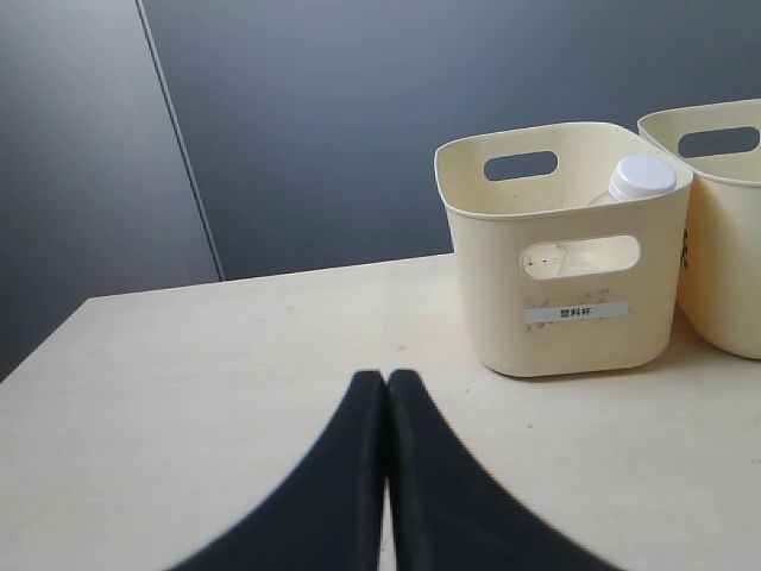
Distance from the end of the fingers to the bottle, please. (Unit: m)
~0.392 m
